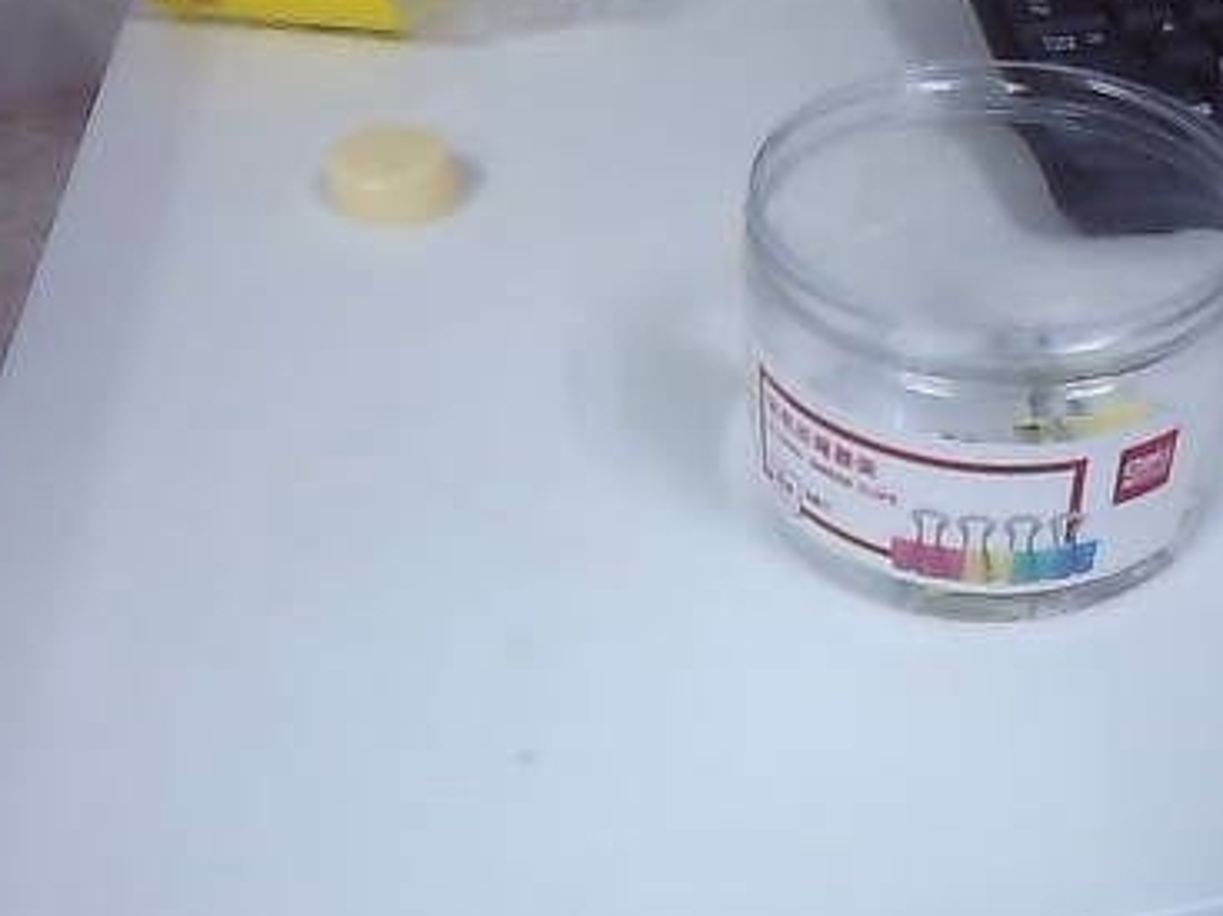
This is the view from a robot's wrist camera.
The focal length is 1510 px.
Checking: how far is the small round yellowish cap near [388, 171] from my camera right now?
15.8 inches
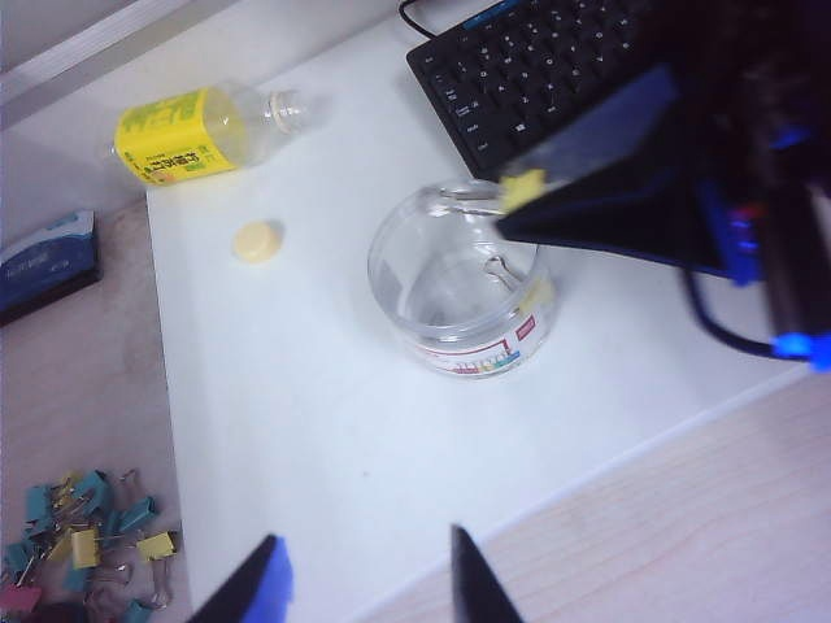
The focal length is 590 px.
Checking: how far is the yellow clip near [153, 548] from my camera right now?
16.5 inches
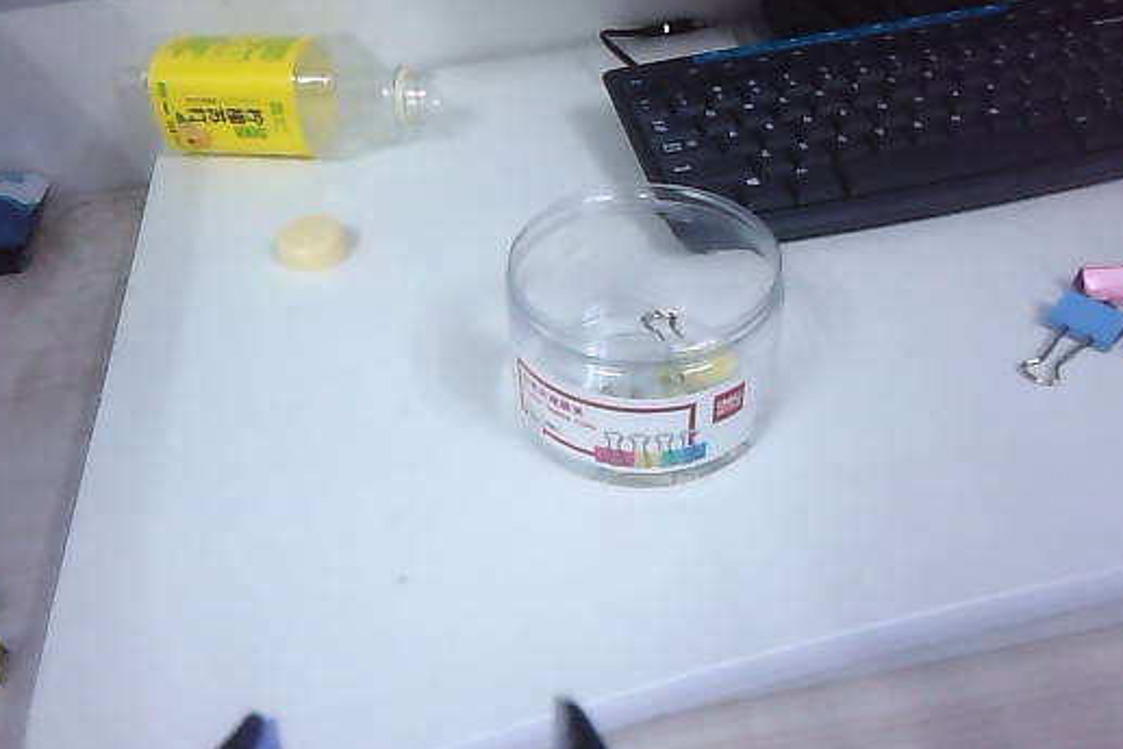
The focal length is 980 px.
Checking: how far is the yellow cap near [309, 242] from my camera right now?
18.9 inches
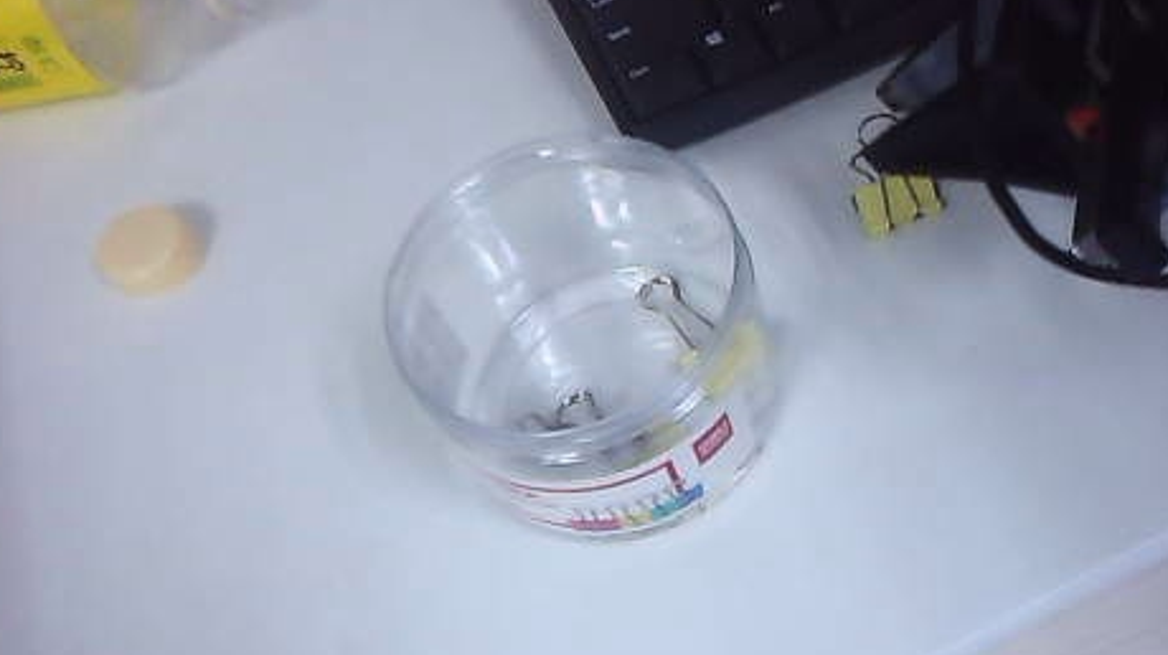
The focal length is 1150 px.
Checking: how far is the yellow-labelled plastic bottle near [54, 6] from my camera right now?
16.6 inches
